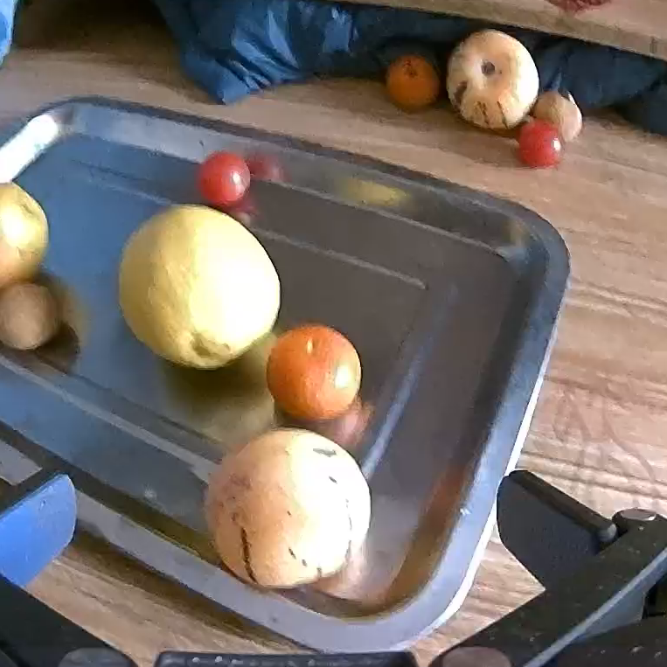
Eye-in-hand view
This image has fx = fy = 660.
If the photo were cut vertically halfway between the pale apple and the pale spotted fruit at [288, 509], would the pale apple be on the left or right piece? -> right
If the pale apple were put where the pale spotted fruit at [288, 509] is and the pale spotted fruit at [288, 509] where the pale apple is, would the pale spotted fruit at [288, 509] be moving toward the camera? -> no
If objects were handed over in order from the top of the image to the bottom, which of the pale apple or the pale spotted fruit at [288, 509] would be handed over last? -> the pale spotted fruit
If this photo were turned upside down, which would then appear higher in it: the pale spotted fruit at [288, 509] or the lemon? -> the pale spotted fruit
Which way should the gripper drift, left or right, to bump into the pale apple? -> right
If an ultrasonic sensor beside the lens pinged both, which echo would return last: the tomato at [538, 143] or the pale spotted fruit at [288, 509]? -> the tomato
